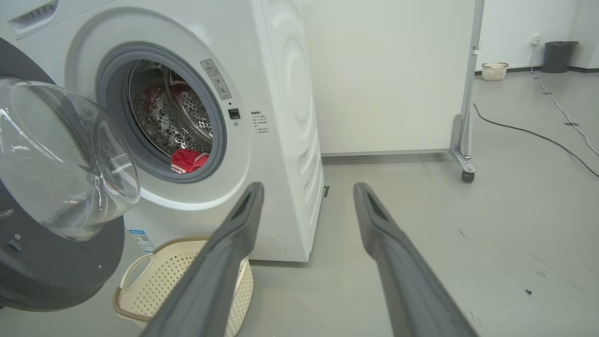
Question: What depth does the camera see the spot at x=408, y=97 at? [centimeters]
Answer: Close to 92.0 cm.

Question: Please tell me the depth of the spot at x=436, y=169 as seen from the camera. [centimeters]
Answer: Approximately 103.0 cm.

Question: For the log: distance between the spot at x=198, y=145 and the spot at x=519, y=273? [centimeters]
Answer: My estimate is 94.7 cm.

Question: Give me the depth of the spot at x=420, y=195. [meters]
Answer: About 0.891 m from the camera.

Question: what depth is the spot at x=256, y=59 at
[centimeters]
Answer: About 40.0 cm from the camera.

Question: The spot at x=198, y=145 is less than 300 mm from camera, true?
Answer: No

